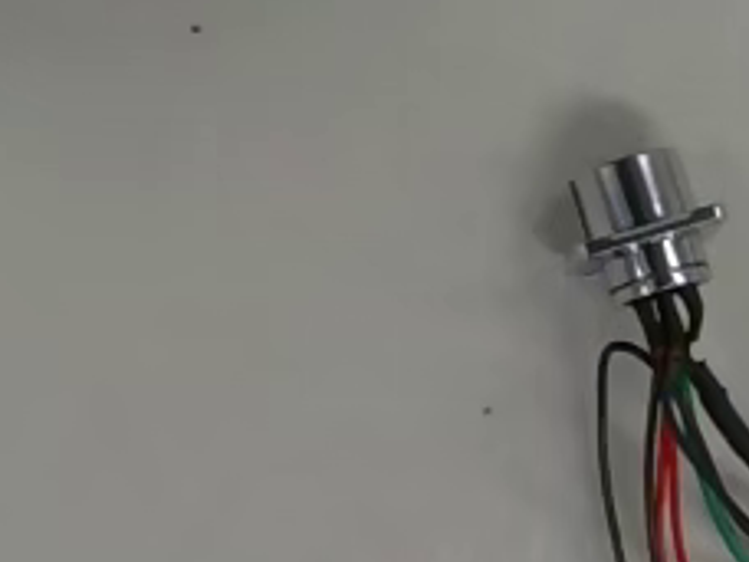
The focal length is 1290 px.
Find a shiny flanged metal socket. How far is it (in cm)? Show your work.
Pixel: (642, 225)
Endpoints: (626, 155), (664, 291)
Size in pixels = sqrt((664 - 626)^2 + (291 - 155)^2) = 141 px
Actual size: about 3.2 cm
Depth = focal length * actual size / size in pixels = 1290 * 3.2 / 141 = 29.3 cm
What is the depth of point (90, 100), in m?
0.287
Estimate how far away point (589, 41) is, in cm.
29.5
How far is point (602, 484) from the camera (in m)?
0.308
